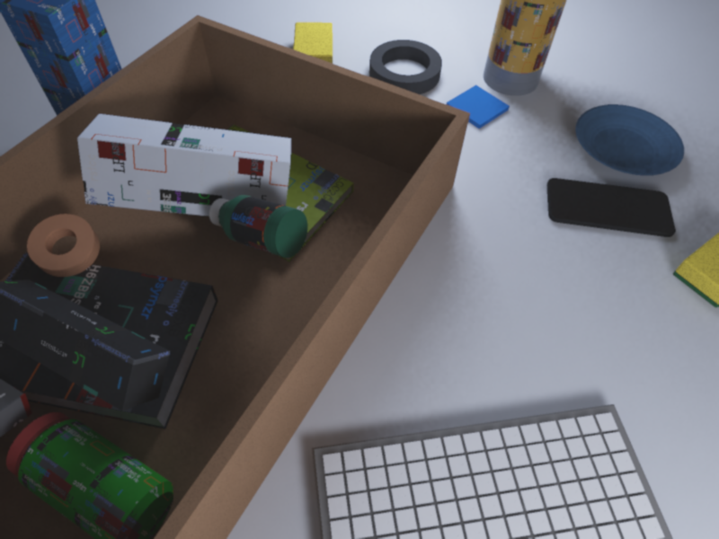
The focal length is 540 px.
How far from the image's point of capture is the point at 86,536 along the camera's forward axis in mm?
464

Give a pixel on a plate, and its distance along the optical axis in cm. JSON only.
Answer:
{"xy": [629, 139], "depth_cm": 77.2}

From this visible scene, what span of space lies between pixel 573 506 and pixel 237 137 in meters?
0.504

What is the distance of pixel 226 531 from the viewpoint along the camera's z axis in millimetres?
460

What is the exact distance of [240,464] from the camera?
41.7 centimetres

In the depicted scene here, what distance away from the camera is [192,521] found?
0.376 meters

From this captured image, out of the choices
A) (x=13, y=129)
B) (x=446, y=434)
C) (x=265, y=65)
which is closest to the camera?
(x=446, y=434)

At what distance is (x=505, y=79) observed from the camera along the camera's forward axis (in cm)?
81.4

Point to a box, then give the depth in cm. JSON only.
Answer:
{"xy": [178, 165], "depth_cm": 56.6}

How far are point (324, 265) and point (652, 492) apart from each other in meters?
0.399

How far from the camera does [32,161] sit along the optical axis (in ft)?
1.926

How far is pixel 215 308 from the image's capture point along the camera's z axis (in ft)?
1.963

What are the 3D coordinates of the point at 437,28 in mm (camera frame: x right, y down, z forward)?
(136, -421, 936)

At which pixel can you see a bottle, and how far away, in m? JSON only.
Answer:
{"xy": [261, 224], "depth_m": 0.527}

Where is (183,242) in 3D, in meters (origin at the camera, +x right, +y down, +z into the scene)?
(-0.213, -0.033, 0.651)

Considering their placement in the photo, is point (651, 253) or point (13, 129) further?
point (13, 129)

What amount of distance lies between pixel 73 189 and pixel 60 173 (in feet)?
0.098

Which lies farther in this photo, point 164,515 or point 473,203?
point 473,203

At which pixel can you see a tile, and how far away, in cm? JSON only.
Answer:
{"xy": [479, 105], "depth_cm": 80.5}

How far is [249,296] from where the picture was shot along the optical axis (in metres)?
0.609

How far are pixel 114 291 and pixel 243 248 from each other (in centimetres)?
15.1
